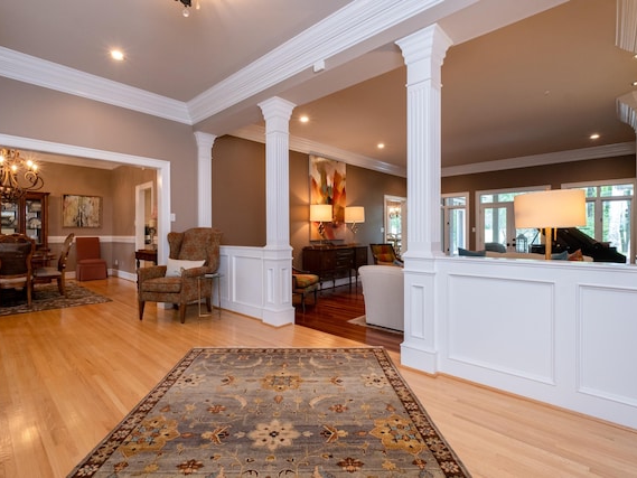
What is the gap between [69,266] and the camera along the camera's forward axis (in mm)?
7157

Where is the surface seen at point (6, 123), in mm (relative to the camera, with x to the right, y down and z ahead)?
(-3179, -1172, 3135)

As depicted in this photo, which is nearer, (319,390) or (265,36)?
(319,390)

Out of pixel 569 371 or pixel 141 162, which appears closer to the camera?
pixel 569 371

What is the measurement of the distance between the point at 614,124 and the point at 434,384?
5919 mm

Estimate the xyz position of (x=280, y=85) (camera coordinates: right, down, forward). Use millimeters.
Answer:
(-404, -1605, 3309)

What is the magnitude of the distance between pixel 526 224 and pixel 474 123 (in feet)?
11.7

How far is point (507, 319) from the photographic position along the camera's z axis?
212cm

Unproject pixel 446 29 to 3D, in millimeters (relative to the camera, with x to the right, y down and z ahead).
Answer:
(937, -1543, 2366)

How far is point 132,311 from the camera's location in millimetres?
4189

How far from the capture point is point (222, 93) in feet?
12.6

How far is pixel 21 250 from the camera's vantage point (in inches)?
173

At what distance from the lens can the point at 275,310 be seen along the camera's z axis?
11.9 feet

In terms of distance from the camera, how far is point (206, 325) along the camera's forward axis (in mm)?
3627

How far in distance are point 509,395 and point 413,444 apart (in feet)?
3.08

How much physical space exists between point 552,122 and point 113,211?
9335mm

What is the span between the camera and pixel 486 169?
8.26 m

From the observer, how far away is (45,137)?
11.0 feet

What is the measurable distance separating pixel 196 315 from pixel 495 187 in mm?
7661

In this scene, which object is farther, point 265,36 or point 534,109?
point 534,109

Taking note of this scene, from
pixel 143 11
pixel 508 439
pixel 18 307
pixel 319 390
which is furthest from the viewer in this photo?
pixel 18 307

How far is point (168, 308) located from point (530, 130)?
260 inches

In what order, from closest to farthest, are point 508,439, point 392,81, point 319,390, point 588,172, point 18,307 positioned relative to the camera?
point 508,439 → point 319,390 → point 392,81 → point 18,307 → point 588,172
